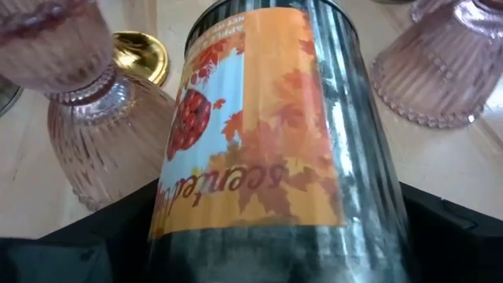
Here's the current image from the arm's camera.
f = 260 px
Getting the fingertips onto the candle tin at (271, 126) requires moving 0 centimetres to the left, 4 centimetres up and 3 centimetres back.
